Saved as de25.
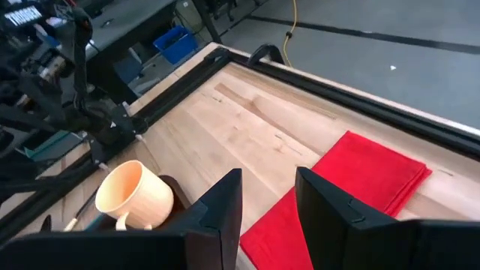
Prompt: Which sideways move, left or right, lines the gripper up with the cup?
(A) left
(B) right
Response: (A) left

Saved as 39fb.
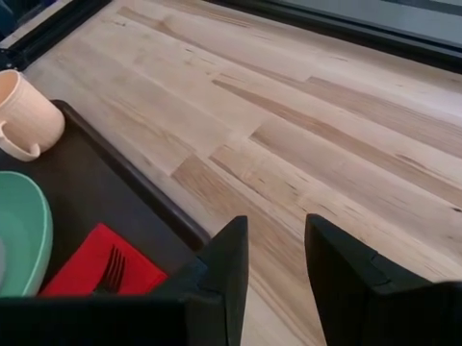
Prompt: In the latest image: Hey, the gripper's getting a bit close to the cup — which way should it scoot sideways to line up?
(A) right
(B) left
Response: (B) left

